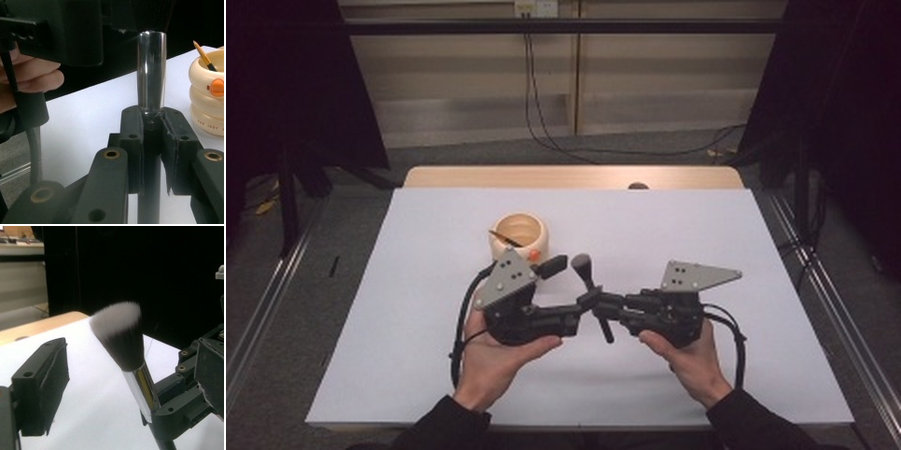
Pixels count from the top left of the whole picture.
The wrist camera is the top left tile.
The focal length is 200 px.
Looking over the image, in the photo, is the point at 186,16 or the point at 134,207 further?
the point at 186,16

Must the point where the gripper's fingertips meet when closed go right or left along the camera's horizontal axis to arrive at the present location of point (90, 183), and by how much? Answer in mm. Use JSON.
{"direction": "left", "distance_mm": 26}

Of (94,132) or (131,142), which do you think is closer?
(131,142)

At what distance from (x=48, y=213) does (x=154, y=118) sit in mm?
53

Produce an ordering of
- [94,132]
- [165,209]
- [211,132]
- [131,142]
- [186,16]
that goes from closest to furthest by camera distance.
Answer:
[131,142]
[165,209]
[211,132]
[94,132]
[186,16]

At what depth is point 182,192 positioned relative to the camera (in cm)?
7.4

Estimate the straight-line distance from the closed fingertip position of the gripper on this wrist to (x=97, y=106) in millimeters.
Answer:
337

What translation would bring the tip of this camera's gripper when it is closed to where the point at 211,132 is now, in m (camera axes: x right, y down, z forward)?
(0.123, 0.024, 0.168)

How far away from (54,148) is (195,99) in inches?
9.60

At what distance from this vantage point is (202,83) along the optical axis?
24.8 cm

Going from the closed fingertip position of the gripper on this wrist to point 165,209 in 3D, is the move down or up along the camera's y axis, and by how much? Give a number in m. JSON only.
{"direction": "down", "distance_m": 0.101}

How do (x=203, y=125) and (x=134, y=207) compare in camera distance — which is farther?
(x=203, y=125)

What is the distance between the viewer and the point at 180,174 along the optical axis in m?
0.07

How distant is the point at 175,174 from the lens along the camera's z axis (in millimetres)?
72

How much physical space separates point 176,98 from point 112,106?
0.434 feet

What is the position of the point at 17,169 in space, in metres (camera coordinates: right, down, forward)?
(-0.677, 0.414, 1.532)

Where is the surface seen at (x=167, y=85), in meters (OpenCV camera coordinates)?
(0.124, -0.059, 0.442)

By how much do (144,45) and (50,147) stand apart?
320 mm

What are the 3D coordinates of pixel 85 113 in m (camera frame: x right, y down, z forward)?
(-0.054, 0.003, 0.431)

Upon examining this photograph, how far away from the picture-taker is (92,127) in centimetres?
38.1

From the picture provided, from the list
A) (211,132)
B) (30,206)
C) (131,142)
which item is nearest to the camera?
(30,206)

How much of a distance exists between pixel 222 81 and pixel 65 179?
243 mm

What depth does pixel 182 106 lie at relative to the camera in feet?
1.19

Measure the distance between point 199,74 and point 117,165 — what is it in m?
0.23

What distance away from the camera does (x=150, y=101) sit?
0.08 m

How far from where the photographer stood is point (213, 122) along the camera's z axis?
0.27 meters

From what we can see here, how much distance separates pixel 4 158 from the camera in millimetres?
1682
